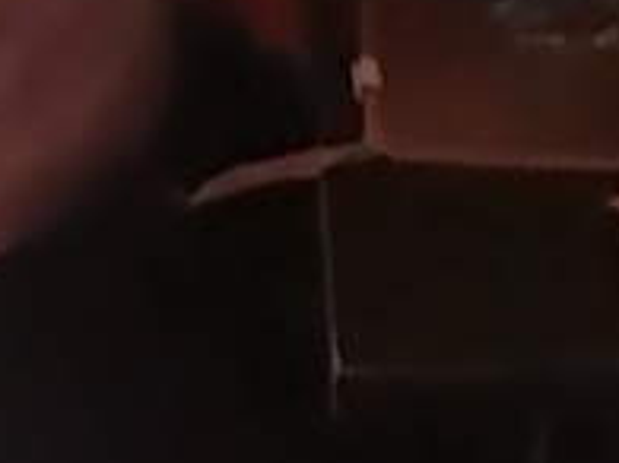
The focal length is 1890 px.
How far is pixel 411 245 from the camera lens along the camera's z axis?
60.1cm

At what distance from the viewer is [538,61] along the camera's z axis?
2.081ft

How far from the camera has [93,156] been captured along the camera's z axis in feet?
3.156

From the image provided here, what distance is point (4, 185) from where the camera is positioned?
87.7cm

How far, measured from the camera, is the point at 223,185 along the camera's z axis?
56.8cm

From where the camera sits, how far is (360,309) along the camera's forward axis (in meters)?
0.639

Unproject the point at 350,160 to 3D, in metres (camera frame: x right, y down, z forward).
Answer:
(0.012, -0.021, 0.564)

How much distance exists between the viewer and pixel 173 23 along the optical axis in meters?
0.877

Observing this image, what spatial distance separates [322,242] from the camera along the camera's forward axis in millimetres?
606

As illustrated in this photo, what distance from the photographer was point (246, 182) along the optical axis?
1.863 ft

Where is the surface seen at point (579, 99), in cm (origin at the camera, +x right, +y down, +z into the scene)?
(9.1, -4.5, 63.8)
